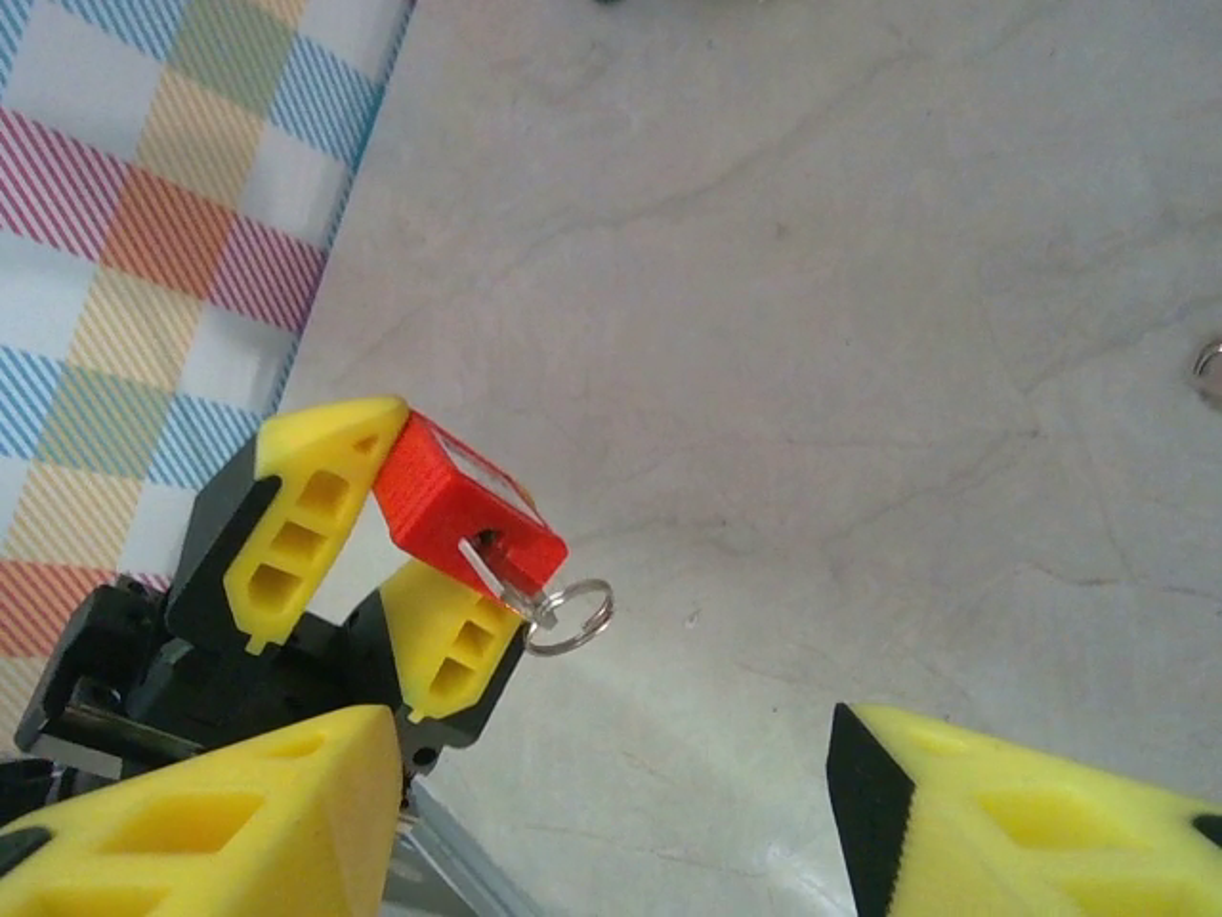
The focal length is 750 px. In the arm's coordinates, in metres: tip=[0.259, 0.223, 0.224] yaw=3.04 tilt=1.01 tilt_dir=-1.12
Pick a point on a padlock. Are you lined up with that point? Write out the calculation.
Padlock: pixel (457, 507)
Going straight down, the gripper lands at: (1026, 731)
Offset right in the picture ≈ -0.061 m
Offset up in the picture ≈ 0.047 m
Picture right, in the arm's axes = (cos(yaw), sin(yaw)) = (cos(3.04), sin(3.04)) = (-0.995, 0.101)
Picture up, in the arm's axes = (-sin(yaw), cos(yaw)) = (-0.101, -0.995)
Move = offset right · picture right + offset up · picture up = -0.061 · (-0.995, 0.101) + 0.047 · (-0.101, -0.995) = (0.056, -0.053) m
New position = tip + move = (0.259, 0.223) + (0.056, -0.053) = (0.315, 0.170) m
Distance to move = √(0.056² + (-0.053)²) = 0.077 m
Lined up (within 0.02 m)? 0.077 ≥ 0.02, so no
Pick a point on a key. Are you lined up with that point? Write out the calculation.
Key: pixel (506, 574)
Going straight down, the gripper lands at: (1026, 731)
Offset right in the picture ≈ -0.065 m
Offset up in the picture ≈ 0.036 m
Picture right, in the arm's axes = (cos(yaw), sin(yaw)) = (cos(3.04), sin(3.04)) = (-0.995, 0.101)
Picture up, in the arm's axes = (-sin(yaw), cos(yaw)) = (-0.101, -0.995)
Move = offset right · picture right + offset up · picture up = -0.065 · (-0.995, 0.101) + 0.036 · (-0.101, -0.995) = (0.061, -0.042) m
New position = tip + move = (0.259, 0.223) + (0.061, -0.042) = (0.320, 0.181) m
Distance to move = √(0.061² + (-0.042)²) = 0.074 m
Lined up (within 0.02 m)? 0.074 ≥ 0.02, so no
